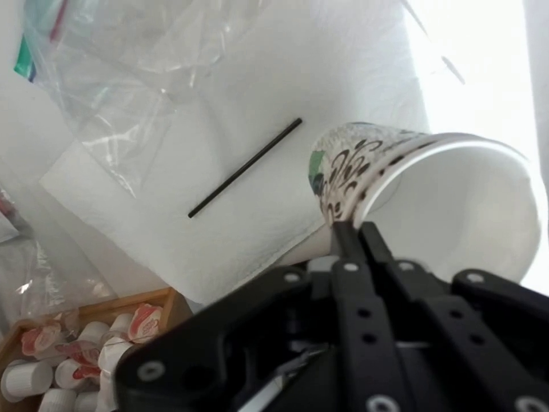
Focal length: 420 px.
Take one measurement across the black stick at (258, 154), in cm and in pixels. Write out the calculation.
Physical span ≈ 12.1 cm
Edge pixels: (188, 216), (301, 118)
Span in the image = sqrt((301 - 188)^2 + (216 - 118)^2) = 150 px
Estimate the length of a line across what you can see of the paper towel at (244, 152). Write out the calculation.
Physical span ≈ 28.7 cm
Edge pixels: (117, 244), (418, 28)
Span in the image = sqrt((418 - 117)^2 + (244 - 28)^2) = 370 px
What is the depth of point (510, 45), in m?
0.278
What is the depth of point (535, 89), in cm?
29.3
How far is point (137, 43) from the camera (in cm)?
27.3
